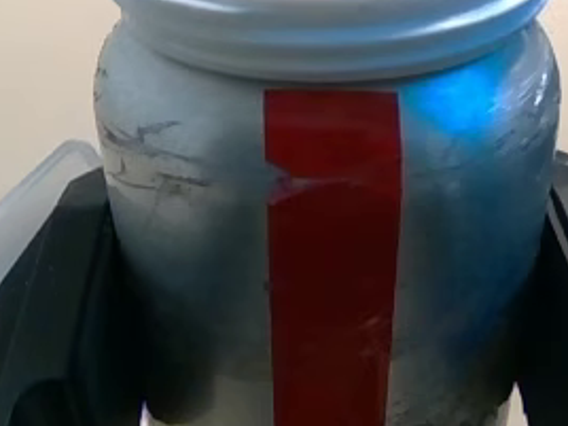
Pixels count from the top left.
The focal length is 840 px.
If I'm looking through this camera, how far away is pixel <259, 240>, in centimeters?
7.8 cm
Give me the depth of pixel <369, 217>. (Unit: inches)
3.0 in
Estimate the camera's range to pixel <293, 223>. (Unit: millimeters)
76 mm
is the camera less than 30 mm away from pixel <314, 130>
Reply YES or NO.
NO
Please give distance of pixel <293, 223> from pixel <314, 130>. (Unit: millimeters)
9 mm
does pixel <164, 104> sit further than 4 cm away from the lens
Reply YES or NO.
YES
